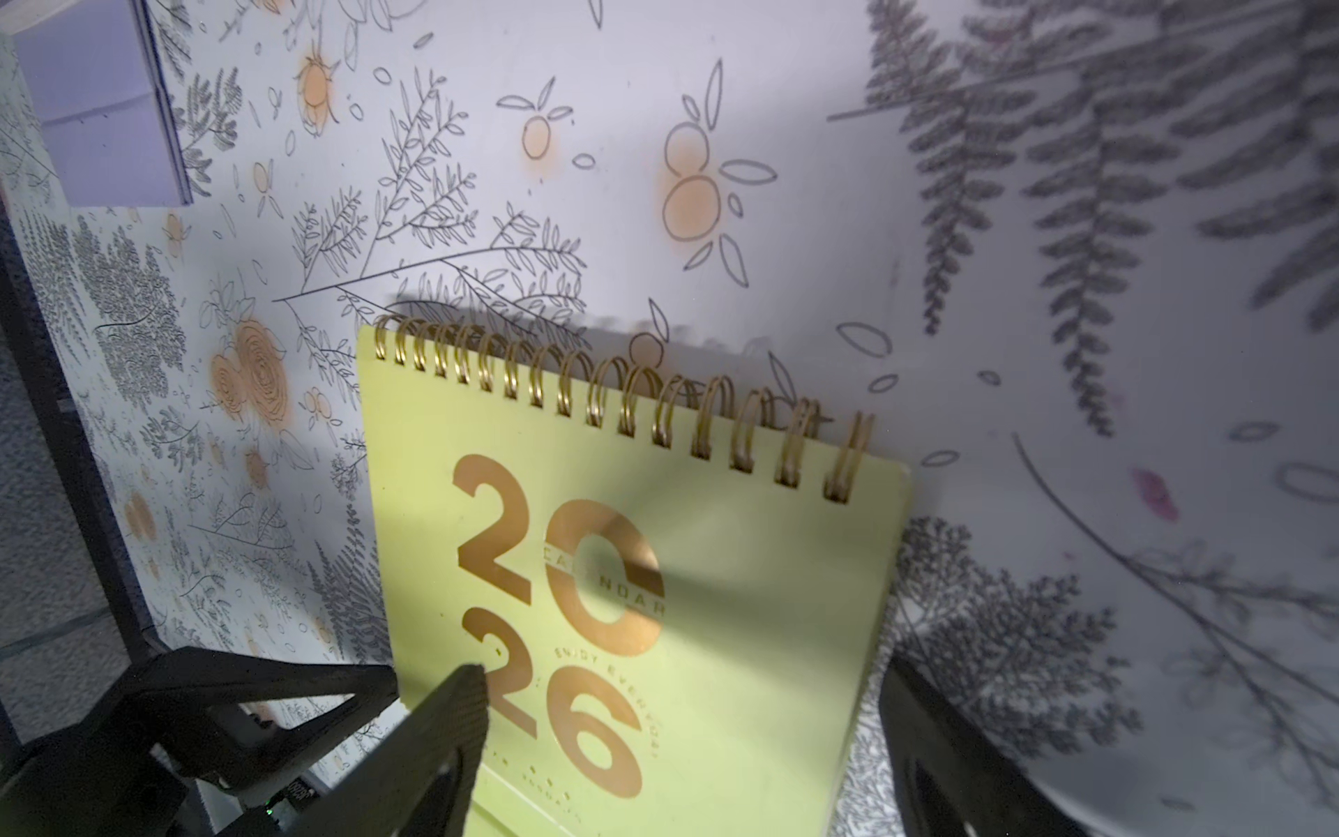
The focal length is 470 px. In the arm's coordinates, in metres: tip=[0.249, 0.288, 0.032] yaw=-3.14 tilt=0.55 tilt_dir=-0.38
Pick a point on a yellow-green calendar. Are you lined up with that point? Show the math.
Yellow-green calendar: at (630, 545)
Where the gripper would land: (701, 656)
Offset right in the picture ≈ -0.018 m
Offset up in the picture ≈ 0.021 m
Picture right, in the arm's axes = (cos(yaw), sin(yaw)) = (cos(-3.14), sin(-3.14)) = (-1.000, -0.002)
Picture up, in the arm's axes = (-sin(yaw), cos(yaw)) = (0.002, -1.000)
Move = offset right * picture right + offset up * picture up = -0.018 * (-1.000, -0.002) + 0.021 * (0.002, -1.000) = (0.018, -0.021) m
New position = tip + move = (0.249, 0.288) + (0.018, -0.021) = (0.267, 0.267) m
Length of the move = sqrt(0.018^2 + (-0.021)^2) = 0.028 m
Lined up (within 0.02 m)? 0.028 >= 0.02, so no
